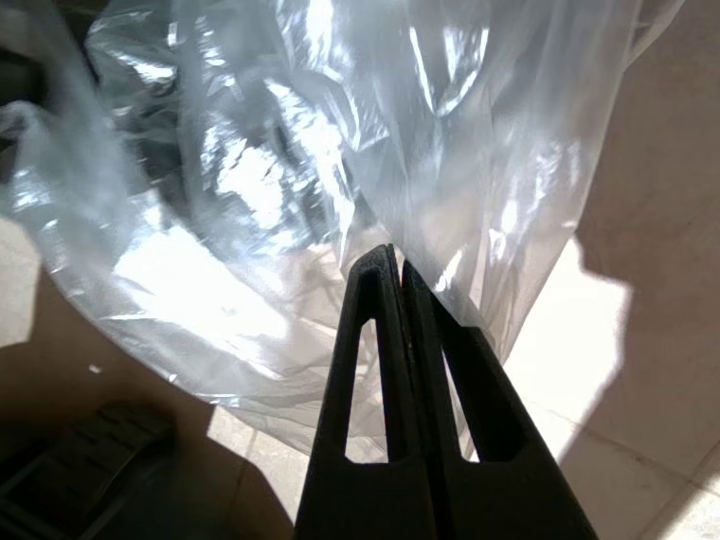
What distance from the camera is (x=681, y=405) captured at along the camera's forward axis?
0.397 metres

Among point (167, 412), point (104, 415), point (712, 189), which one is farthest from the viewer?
point (167, 412)

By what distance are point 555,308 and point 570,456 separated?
0.117 m

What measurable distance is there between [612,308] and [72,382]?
0.491m

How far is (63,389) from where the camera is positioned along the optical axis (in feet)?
1.967

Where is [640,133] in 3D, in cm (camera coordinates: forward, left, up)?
(35.0, -15.9, 7.7)

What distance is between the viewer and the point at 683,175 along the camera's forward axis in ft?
1.149

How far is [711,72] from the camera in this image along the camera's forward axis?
0.328 meters

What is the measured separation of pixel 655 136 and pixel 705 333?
12.6 cm

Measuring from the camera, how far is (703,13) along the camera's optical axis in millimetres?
321

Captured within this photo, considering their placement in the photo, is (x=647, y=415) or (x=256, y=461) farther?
(x=256, y=461)

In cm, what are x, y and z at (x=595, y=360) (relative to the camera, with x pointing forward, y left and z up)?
(40.6, -15.6, -6.0)

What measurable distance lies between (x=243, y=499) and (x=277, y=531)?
44 mm

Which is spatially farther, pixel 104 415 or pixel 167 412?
pixel 167 412

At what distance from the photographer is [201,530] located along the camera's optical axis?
0.549 meters

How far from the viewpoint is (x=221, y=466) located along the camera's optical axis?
1.843 feet

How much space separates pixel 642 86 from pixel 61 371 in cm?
55.0

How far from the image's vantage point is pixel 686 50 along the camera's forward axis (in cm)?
32.9

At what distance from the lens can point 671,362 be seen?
389mm

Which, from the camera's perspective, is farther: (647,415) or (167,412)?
(167,412)

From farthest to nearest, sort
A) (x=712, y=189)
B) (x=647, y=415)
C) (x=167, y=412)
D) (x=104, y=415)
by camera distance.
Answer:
(x=167, y=412) > (x=104, y=415) > (x=647, y=415) > (x=712, y=189)

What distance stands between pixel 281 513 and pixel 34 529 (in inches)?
8.39

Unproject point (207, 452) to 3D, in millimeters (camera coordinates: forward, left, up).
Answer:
(561, 142, -170)
